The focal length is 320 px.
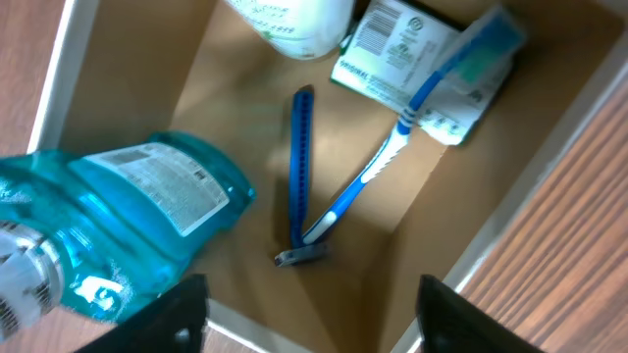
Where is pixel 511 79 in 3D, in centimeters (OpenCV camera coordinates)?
(10.5, -5.2, 16.7)

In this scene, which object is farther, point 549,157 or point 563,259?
point 563,259

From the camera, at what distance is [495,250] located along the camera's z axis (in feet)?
0.736

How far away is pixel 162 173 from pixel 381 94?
0.123m

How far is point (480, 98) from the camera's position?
0.572 ft

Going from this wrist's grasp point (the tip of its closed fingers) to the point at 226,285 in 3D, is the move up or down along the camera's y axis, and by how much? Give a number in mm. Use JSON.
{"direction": "down", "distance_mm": 23}

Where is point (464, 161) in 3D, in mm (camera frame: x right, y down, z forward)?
(83, -9, 175)

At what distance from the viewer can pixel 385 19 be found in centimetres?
17.1

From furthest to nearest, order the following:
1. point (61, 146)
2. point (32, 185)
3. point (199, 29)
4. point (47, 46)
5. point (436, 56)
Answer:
point (47, 46) → point (199, 29) → point (436, 56) → point (61, 146) → point (32, 185)

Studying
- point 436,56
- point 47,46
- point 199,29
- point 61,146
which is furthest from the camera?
point 47,46

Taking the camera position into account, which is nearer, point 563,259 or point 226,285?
point 226,285

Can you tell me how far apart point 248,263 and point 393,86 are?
0.442 ft

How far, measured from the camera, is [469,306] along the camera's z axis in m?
0.071

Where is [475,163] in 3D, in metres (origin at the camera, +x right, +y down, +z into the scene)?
(0.082, -0.007, 0.161)

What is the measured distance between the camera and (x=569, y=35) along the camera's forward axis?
13.1cm

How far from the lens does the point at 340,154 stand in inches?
8.61

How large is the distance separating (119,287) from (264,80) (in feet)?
0.493

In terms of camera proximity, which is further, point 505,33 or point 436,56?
point 436,56

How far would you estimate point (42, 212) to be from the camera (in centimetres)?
9.9

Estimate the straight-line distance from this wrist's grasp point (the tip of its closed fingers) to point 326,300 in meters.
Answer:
0.113

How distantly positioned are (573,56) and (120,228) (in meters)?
0.186

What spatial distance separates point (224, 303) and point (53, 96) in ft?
0.379

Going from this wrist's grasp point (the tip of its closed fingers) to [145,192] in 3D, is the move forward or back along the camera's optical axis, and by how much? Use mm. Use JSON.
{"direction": "forward", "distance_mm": 38}

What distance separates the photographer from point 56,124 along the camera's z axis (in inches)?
5.33

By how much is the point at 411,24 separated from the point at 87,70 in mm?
159

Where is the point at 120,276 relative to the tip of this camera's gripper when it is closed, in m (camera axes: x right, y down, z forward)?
(-0.065, 0.000, 0.013)

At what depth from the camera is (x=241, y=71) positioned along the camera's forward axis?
213 mm
